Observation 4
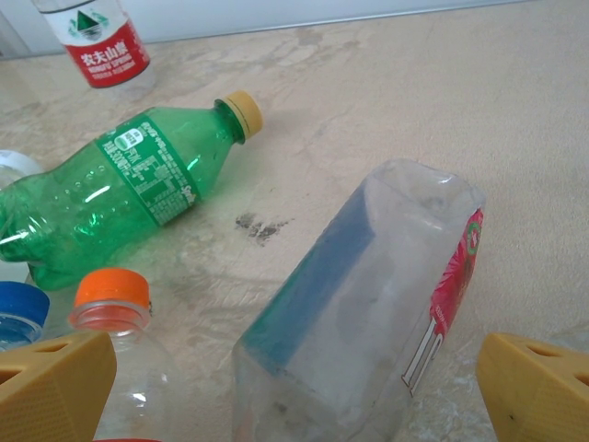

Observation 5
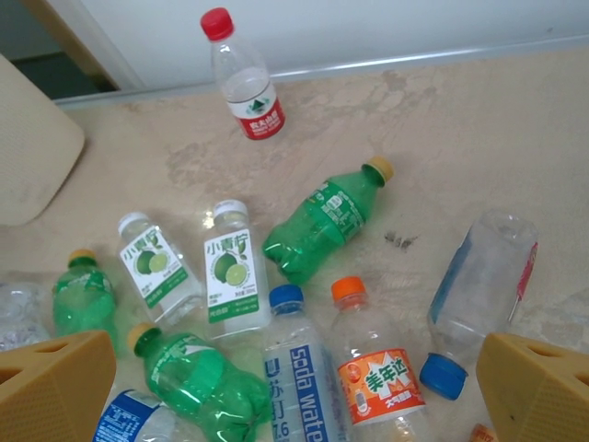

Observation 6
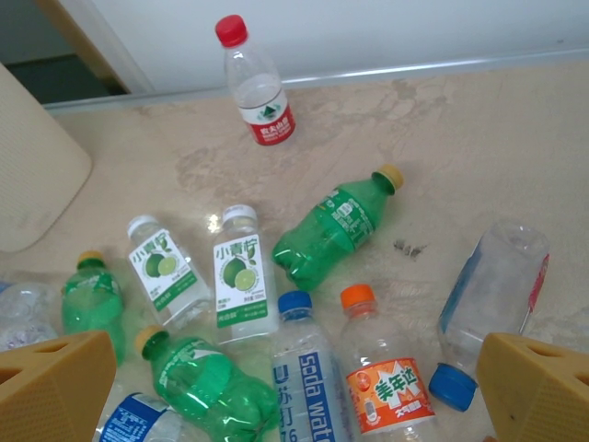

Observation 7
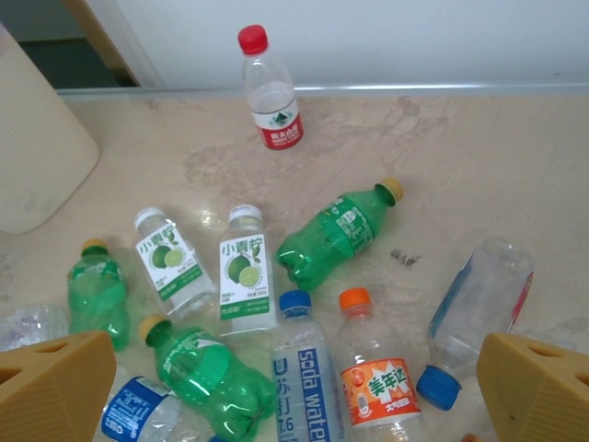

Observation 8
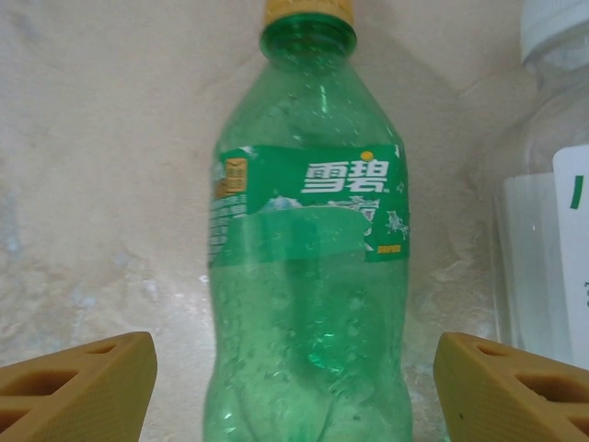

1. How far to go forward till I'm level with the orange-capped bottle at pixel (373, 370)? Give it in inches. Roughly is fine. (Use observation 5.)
around 5 in
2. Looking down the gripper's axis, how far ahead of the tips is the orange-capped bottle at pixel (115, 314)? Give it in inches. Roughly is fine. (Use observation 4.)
around 2 in
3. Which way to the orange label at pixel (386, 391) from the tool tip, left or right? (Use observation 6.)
right
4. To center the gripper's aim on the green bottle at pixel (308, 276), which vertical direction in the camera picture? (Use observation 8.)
up
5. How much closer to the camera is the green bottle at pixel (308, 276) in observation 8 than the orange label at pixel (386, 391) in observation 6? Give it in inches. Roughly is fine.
7 in
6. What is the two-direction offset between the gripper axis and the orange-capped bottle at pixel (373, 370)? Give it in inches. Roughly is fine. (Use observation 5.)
right by 2 in and down by 6 in
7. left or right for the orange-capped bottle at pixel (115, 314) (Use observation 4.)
left
